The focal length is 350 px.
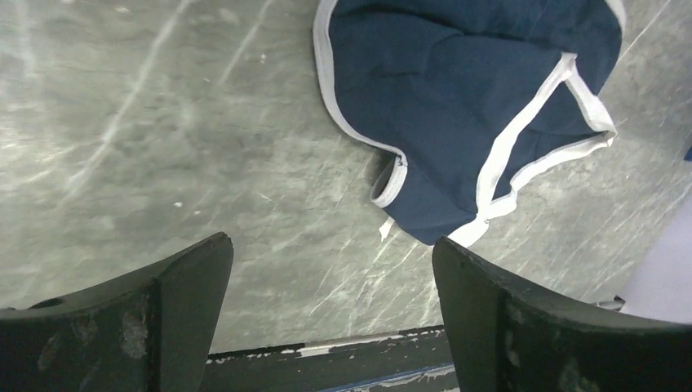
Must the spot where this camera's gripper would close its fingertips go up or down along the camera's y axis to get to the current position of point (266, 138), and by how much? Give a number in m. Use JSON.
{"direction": "up", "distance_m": 0.051}

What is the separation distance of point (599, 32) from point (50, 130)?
0.357 metres

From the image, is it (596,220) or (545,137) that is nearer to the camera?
(545,137)

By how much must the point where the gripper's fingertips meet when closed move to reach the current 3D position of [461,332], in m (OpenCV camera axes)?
(0.043, 0.025, -0.038)

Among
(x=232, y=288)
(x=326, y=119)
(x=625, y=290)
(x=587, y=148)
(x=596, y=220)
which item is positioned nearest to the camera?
(x=326, y=119)

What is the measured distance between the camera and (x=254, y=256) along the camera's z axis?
0.752 ft

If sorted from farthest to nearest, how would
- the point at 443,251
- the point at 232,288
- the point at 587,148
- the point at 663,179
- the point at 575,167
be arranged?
the point at 663,179 → the point at 575,167 → the point at 587,148 → the point at 232,288 → the point at 443,251

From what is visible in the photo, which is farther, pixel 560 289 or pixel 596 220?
pixel 560 289

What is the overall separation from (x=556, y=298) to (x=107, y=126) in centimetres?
18.4

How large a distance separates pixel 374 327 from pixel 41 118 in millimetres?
286

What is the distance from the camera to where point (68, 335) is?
0.061 meters

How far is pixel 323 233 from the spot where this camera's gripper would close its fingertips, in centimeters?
9.8

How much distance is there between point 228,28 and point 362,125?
90 mm

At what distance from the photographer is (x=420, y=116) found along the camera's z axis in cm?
23.3

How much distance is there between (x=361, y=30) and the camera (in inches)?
6.90

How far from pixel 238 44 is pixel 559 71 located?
0.716ft

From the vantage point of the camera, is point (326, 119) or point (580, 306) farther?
point (326, 119)

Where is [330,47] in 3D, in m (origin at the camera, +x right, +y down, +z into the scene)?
(-0.007, -0.077, 0.180)

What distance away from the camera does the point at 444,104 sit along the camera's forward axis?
0.234 metres

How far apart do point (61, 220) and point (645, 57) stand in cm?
47.2

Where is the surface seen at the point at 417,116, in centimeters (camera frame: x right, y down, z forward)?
(4.8, -5.4, 23.2)

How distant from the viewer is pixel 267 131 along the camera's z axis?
7.64 inches

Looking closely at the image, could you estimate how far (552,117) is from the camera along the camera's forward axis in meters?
0.280

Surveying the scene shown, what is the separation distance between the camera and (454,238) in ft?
0.850

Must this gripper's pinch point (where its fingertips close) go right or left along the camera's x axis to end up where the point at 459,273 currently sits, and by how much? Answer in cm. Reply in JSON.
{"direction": "right", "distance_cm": 4.3}

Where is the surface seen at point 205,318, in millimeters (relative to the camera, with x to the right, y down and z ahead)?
(-48, 41, 119)

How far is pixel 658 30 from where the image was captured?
316mm
